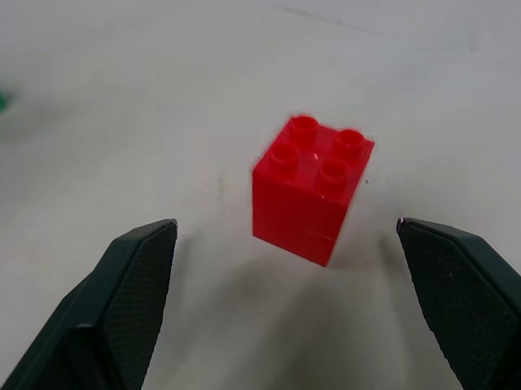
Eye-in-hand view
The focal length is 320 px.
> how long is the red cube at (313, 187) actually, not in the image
4.5 centimeters
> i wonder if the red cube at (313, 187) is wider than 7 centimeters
Nope
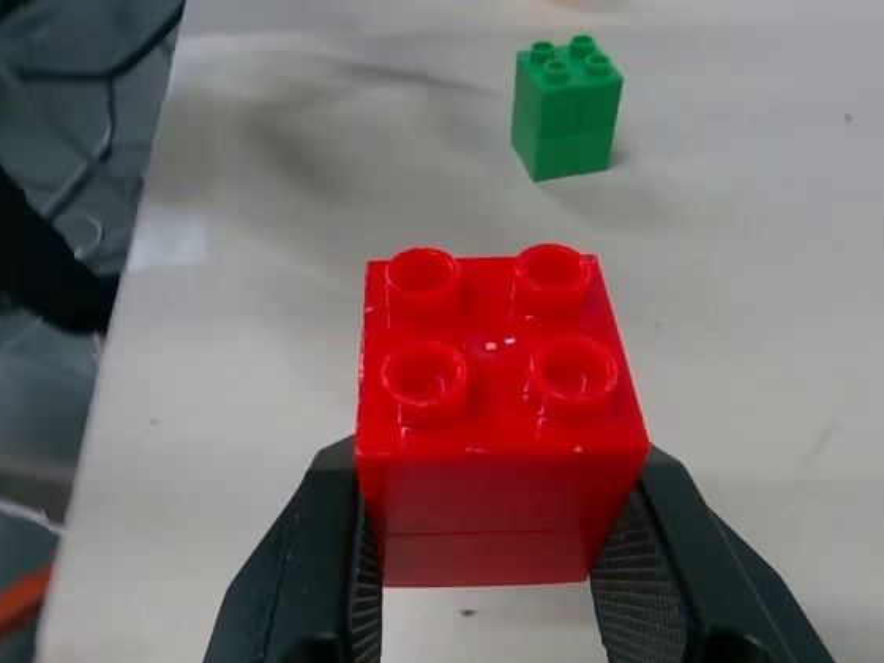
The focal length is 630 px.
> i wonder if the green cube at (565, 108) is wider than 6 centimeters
Nope
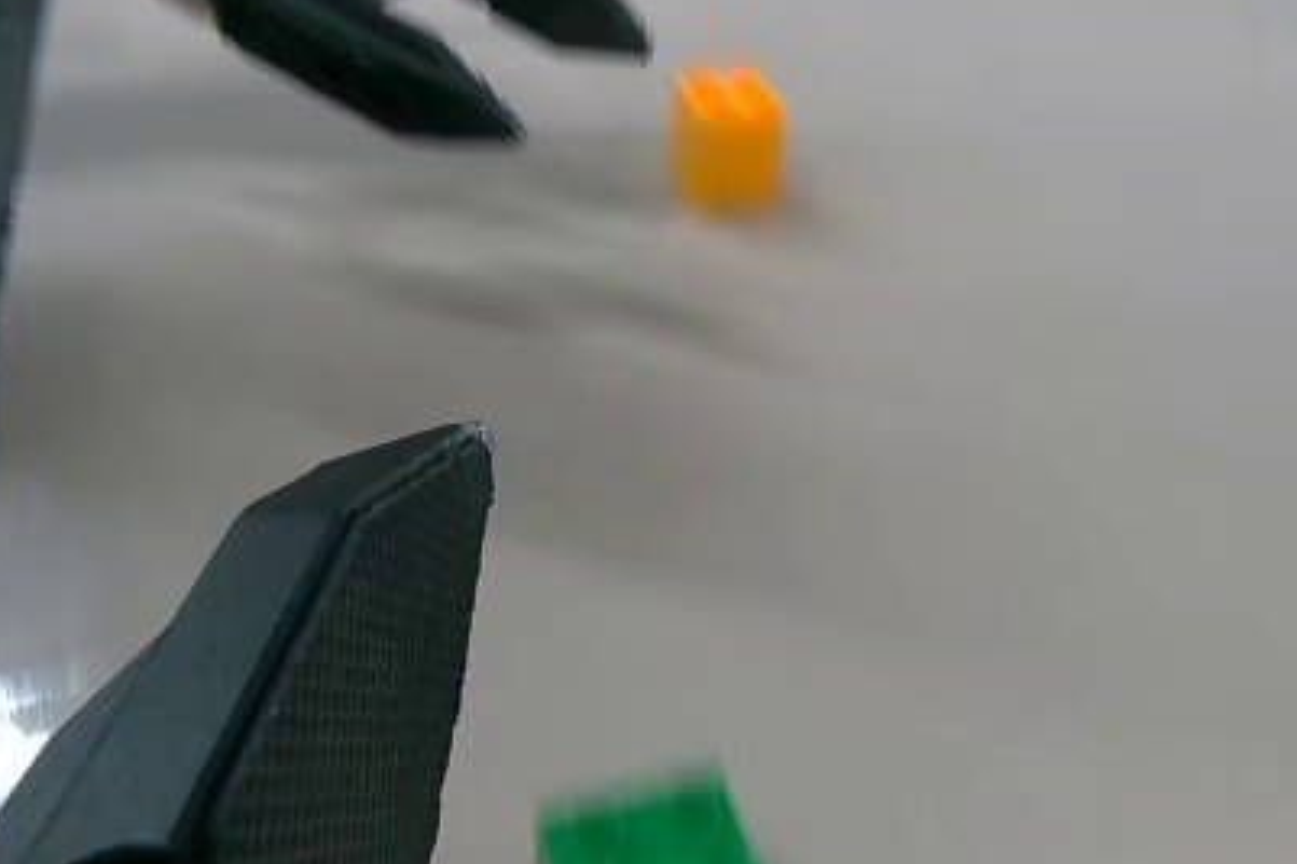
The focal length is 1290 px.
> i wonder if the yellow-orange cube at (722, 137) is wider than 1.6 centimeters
Yep
